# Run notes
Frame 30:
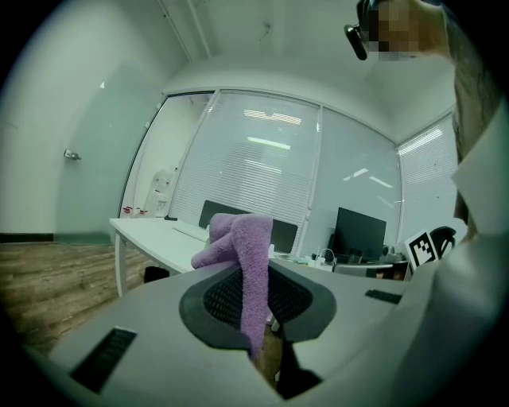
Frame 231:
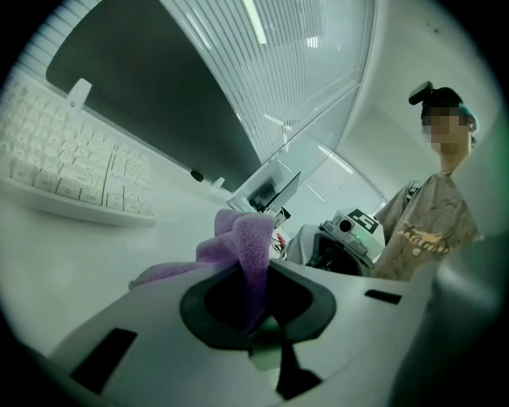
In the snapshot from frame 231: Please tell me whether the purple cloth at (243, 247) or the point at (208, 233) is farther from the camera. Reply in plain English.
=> The point at (208, 233) is further away.
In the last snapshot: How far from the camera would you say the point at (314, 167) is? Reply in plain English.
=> The depth is 159.7 cm.
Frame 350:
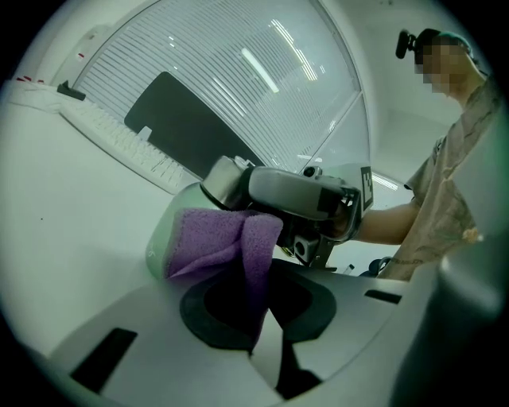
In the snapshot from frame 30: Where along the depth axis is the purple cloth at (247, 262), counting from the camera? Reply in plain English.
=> Roughly 8.4 cm from the viewpoint.
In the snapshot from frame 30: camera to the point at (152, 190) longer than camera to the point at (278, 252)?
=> Yes
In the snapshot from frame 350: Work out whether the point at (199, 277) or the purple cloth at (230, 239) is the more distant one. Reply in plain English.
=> It would be the purple cloth at (230, 239).
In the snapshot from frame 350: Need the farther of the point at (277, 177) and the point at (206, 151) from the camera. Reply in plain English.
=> The point at (206, 151), by depth.
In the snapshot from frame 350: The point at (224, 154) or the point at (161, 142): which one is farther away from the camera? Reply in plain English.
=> The point at (224, 154) is further.
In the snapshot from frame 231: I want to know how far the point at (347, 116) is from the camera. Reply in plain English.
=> It's 102.0 cm away.
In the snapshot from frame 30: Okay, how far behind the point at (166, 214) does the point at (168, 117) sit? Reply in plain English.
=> Approximately 58.9 cm.
